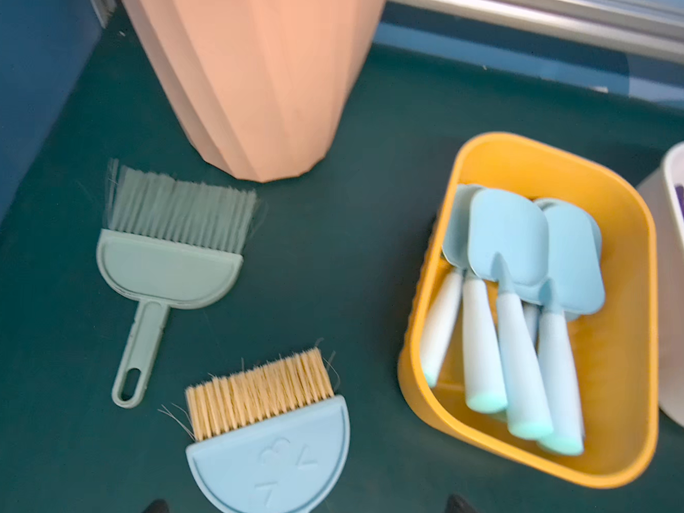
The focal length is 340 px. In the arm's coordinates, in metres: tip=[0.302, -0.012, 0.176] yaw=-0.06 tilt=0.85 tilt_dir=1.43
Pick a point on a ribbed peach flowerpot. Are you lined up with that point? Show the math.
Ribbed peach flowerpot: pixel (258, 69)
Spot straight below the gripper: (289, 463)
Offset right in the picture ~ -0.026 m
Offset up in the picture ~ 0.216 m
Picture right, in the arm's axes = (cos(yaw), sin(yaw)) = (cos(-0.06), sin(-0.06)) = (0.998, -0.060)
Picture up, in the arm's axes = (-sin(yaw), cos(yaw)) = (0.060, 0.998)
Move = offset right * picture right + offset up * picture up = -0.026 * (0.998, -0.060) + 0.216 * (0.060, 0.998) = (-0.013, 0.217) m
Target = tip + move = (0.302, -0.012) + (-0.013, 0.217) = (0.289, 0.205) m
Distance to move = sqrt((-0.013)**2 + 0.217**2) = 0.217 m
Lined up (within 0.02 m)? 0.217 >= 0.02, so no
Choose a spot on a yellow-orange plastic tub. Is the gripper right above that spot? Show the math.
Yellow-orange plastic tub: pixel (629, 345)
Spot straight below the gripper: (289, 463)
Offset right in the picture ~ 0.240 m
Offset up in the picture ~ 0.072 m
Picture right, in the arm's axes = (cos(yaw), sin(yaw)) = (cos(-0.06), sin(-0.06)) = (0.998, -0.060)
Picture up, in the arm's axes = (-sin(yaw), cos(yaw)) = (0.060, 0.998)
Move = offset right * picture right + offset up * picture up = 0.240 * (0.998, -0.060) + 0.072 * (0.060, 0.998) = (0.244, 0.057) m
Target = tip + move = (0.302, -0.012) + (0.244, 0.057) = (0.546, 0.045) m
Distance to move = sqrt(0.244**2 + 0.057**2) = 0.251 m
Lined up (within 0.02 m)? 0.251 >= 0.02, so no
